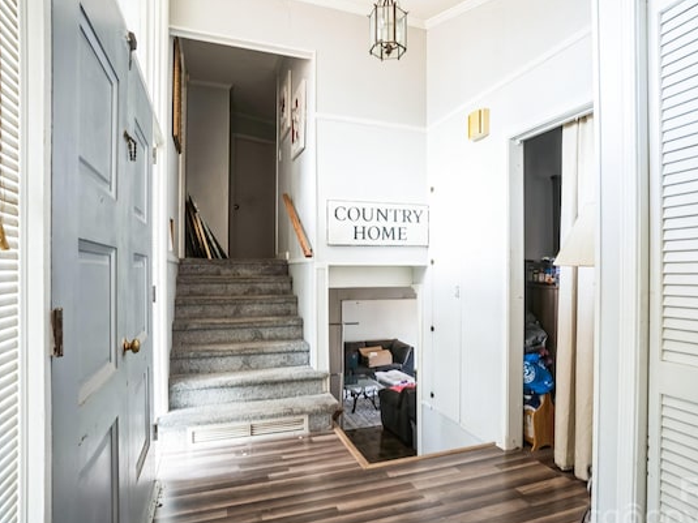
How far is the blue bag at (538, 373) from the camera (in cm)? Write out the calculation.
Endpoints: (537, 353), (537, 394)
Real size ~ 33.3 cm
Size in the image = 394 - 353 = 41 px
Focal length ~ 430 px
Distance = focal length * real size / size in the image = 430 * 33.3 / 41 = 349.2 cm
